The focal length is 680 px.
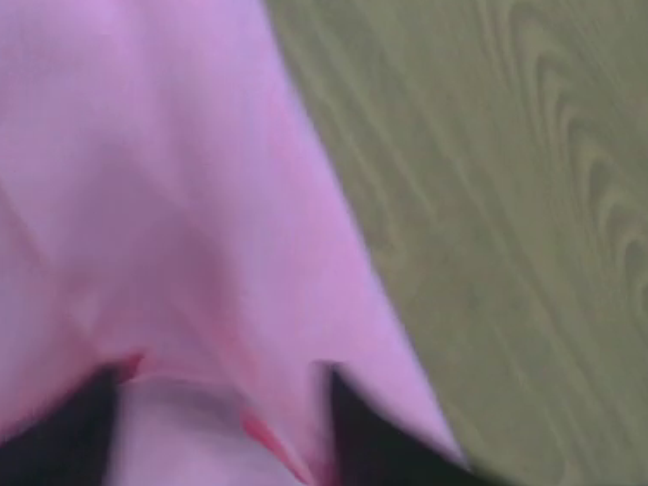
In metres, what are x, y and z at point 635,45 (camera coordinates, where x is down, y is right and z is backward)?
(-0.066, 0.104, -0.248)

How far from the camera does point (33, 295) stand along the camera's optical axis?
0.551 ft

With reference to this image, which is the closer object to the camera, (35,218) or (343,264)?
(35,218)

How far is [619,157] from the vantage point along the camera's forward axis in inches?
10.25

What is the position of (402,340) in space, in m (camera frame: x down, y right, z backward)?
(0.033, 0.026, -0.232)

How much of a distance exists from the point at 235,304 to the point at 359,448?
7.0 cm

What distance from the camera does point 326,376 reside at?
222 millimetres

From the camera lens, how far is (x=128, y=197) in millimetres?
174

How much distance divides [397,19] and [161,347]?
0.375ft

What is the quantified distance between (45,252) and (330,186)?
0.08m

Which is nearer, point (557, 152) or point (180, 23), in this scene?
point (180, 23)

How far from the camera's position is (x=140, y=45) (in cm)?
16.5

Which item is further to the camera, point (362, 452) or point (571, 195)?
point (571, 195)

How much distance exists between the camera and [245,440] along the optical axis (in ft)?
0.69

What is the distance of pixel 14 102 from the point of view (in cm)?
15.4

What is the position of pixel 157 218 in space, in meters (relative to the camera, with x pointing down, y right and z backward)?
(-0.007, -0.045, -0.179)

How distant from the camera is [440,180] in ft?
0.73

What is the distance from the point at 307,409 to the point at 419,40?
0.12 meters

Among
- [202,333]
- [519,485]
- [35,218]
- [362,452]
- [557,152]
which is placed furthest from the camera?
[557,152]

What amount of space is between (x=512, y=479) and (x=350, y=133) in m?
0.13

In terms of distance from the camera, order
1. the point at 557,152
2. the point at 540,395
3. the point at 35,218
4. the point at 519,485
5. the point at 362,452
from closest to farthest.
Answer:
the point at 519,485 → the point at 362,452 → the point at 35,218 → the point at 557,152 → the point at 540,395

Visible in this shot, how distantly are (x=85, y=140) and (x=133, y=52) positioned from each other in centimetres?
2.4

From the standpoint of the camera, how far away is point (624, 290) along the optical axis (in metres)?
0.28
